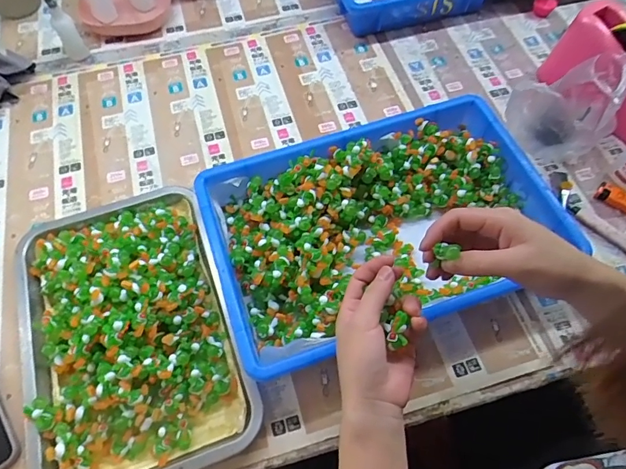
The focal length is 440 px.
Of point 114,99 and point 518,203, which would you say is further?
point 114,99

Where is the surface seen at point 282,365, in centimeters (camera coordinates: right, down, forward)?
(-2.8, 11.9, 40.1)

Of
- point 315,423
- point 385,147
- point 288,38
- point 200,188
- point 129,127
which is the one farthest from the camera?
point 288,38

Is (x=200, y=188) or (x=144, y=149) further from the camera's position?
(x=144, y=149)

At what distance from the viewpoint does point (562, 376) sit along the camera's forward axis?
17.90 inches

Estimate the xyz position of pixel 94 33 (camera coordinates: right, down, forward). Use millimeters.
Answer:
(-342, -314, 692)

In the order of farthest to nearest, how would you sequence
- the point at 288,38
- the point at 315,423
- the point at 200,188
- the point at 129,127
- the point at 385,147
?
1. the point at 288,38
2. the point at 129,127
3. the point at 385,147
4. the point at 200,188
5. the point at 315,423

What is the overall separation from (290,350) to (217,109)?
1.240 feet

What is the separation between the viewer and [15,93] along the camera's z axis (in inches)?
24.88

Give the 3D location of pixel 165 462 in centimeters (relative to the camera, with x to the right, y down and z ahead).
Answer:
(-13.7, 21.1, 40.9)

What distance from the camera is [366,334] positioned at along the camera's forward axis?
33.3 cm

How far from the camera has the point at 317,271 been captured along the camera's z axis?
0.473m

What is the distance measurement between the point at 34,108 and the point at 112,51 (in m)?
0.143

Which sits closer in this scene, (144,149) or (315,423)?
(315,423)

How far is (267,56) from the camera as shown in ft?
2.242

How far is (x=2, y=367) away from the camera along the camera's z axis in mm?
461

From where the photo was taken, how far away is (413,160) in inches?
21.13

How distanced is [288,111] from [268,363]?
1.202 feet

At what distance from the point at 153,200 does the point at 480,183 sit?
397 millimetres

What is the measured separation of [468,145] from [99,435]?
19.69 inches

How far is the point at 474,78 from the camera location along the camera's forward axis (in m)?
0.657

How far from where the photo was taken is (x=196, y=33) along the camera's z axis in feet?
2.311

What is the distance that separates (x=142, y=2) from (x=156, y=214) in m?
0.402
